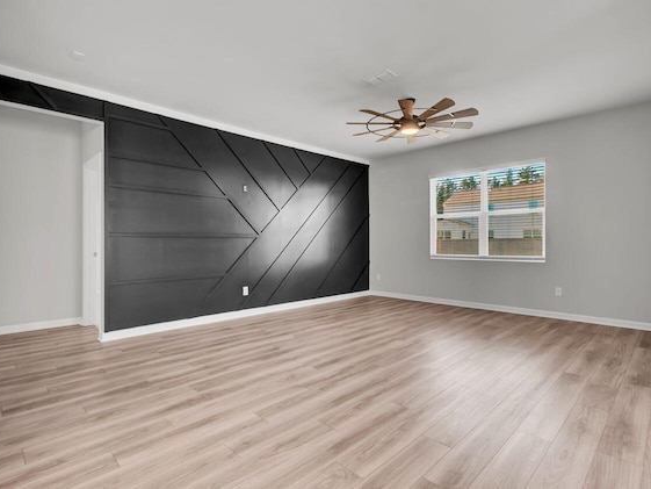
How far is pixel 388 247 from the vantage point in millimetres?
7307

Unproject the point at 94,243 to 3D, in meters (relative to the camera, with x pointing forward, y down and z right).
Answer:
(4.85, -0.02, -3.02)

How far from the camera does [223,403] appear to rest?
254 cm

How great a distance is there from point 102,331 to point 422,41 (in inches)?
175

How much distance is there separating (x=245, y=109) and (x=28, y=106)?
2.23m

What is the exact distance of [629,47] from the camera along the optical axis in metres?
3.12

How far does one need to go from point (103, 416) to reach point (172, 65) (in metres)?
3.07

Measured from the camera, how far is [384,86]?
394 cm

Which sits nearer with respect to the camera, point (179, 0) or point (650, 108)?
point (179, 0)

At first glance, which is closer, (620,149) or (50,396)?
(50,396)

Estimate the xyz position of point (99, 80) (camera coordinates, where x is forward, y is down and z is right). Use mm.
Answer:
(3893, -1723, -2376)

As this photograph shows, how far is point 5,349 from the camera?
12.7ft

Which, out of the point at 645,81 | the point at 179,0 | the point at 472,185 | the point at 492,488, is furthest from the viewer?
the point at 472,185

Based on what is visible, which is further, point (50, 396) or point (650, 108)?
point (650, 108)

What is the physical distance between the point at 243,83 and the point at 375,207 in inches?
165

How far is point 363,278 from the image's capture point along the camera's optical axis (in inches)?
296

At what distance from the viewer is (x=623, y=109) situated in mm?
4527

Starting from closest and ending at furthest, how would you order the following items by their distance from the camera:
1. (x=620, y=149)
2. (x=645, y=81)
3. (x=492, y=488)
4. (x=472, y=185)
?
1. (x=492, y=488)
2. (x=645, y=81)
3. (x=620, y=149)
4. (x=472, y=185)

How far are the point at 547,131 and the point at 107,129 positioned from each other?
19.1 feet

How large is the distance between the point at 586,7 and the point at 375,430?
3292 millimetres

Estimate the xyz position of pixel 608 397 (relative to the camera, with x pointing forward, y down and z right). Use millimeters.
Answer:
(2518, 1085, 2009)

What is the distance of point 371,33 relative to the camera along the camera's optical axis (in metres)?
2.95

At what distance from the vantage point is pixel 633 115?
175 inches
